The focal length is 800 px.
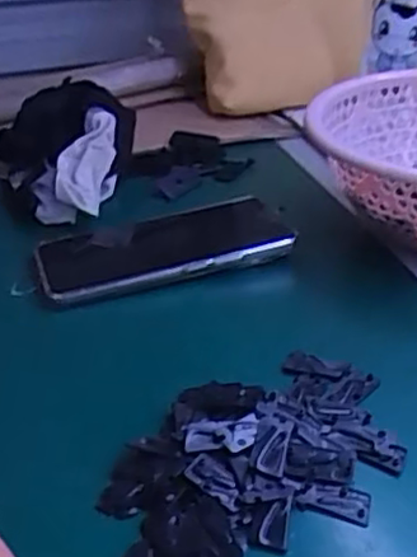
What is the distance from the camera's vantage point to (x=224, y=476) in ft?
1.17

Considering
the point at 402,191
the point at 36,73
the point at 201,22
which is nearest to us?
the point at 402,191

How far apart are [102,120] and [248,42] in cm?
23.4

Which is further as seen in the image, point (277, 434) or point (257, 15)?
point (257, 15)

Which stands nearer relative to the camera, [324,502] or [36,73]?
[324,502]

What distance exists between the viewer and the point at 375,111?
23.13 inches

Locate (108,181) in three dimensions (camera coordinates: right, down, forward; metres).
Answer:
(-0.074, -0.071, 0.626)

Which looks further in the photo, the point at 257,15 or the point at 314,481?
the point at 257,15

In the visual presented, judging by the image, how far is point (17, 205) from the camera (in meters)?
0.63

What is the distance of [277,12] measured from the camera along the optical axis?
754 mm

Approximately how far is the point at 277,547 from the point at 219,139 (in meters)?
0.43

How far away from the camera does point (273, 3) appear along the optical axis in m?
0.75

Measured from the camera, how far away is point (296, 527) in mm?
333

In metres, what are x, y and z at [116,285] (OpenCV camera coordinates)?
(-0.056, 0.005, 0.503)

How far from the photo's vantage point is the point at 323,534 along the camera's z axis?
329 millimetres

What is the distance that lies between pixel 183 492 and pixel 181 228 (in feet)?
0.95

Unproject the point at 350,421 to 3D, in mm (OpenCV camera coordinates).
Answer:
(70, 70, 383)

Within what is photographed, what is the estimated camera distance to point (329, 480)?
351mm

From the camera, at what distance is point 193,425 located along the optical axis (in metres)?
0.38

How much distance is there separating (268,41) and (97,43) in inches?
11.01

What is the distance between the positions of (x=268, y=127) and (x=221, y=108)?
45 mm

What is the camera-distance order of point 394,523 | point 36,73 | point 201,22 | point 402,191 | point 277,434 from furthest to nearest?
1. point 36,73
2. point 201,22
3. point 402,191
4. point 277,434
5. point 394,523

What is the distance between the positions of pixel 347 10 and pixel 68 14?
0.39m
